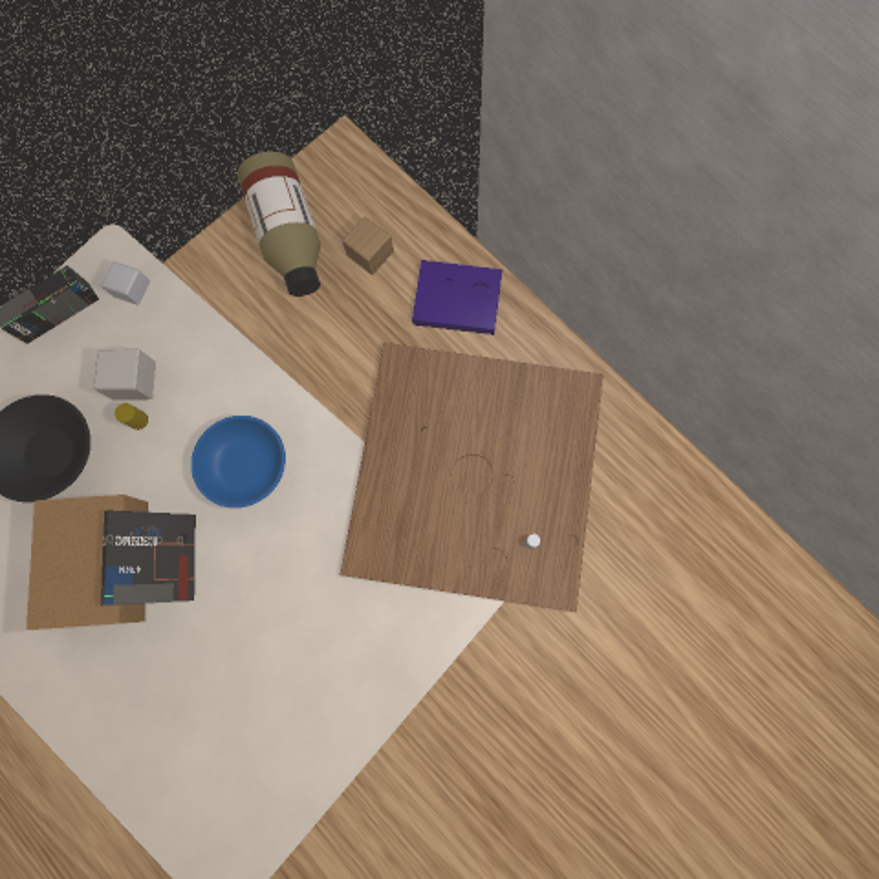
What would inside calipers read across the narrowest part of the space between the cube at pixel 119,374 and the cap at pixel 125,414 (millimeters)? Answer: 10 mm
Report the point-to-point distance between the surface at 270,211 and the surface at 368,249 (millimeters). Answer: 92 mm
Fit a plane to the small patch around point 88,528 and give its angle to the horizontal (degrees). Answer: 0°
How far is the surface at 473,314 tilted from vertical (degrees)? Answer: 90°
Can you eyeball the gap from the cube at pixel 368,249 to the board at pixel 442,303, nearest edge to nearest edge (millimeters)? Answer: 31 mm
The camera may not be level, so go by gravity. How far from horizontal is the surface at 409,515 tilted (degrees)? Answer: 0°
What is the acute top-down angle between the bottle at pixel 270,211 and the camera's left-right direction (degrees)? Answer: 71°
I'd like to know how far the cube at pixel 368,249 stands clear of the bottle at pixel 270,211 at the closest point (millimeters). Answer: 20 mm
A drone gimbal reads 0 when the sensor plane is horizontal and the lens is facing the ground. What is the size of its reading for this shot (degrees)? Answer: 13°
